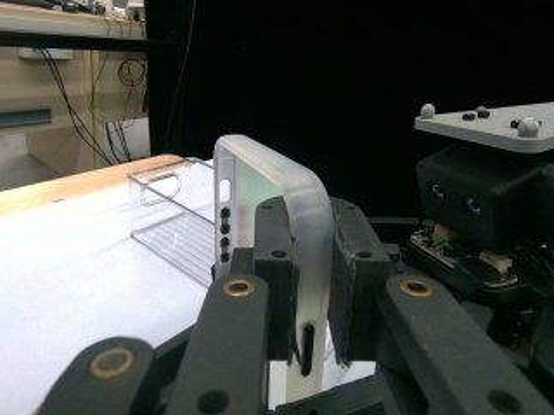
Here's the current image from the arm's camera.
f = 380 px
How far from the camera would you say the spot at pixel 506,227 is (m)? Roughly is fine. 0.13 metres
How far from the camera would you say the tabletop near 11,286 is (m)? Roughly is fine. 0.32 metres
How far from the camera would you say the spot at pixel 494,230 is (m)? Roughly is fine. 0.13 metres
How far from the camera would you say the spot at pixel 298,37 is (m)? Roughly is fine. 1.25 metres
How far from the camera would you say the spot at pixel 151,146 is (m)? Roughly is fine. 1.53 metres
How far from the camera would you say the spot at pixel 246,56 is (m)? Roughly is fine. 1.42 metres
